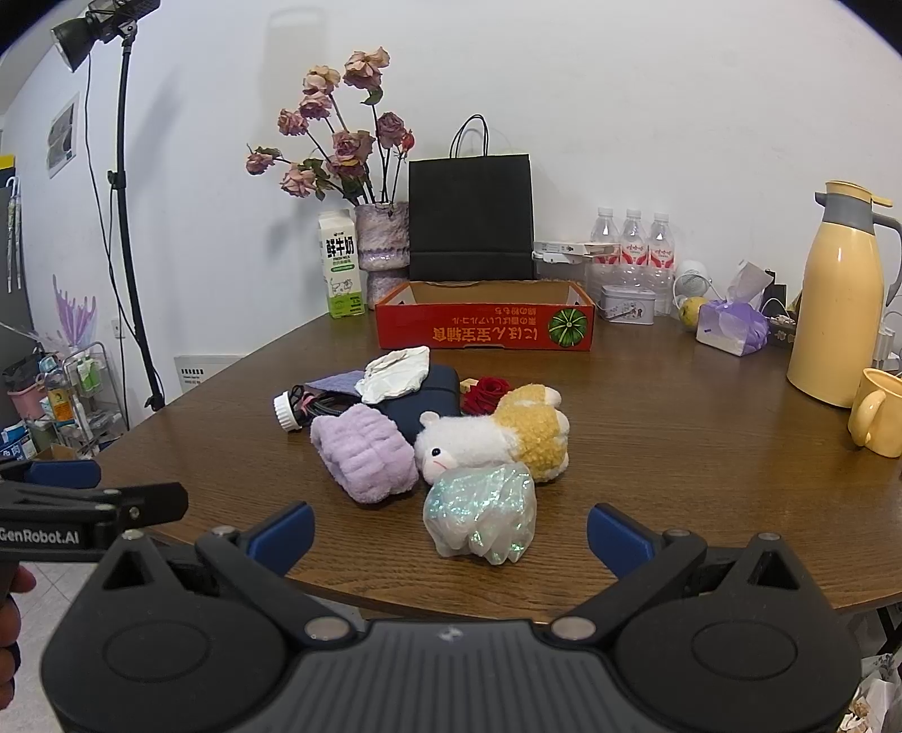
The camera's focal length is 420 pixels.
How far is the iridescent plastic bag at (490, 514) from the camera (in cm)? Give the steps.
True size ≈ 6.4 cm
Opposite edges: (424, 521), (535, 510)
Apparent size = √((535 - 424)² + (521 - 510)²) = 112 px
Distance = focal length · true size / apparent size = 420 · 6.4 / 112 = 24.0 cm
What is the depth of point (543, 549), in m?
0.256
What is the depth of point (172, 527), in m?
0.269
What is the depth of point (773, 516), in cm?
25.0
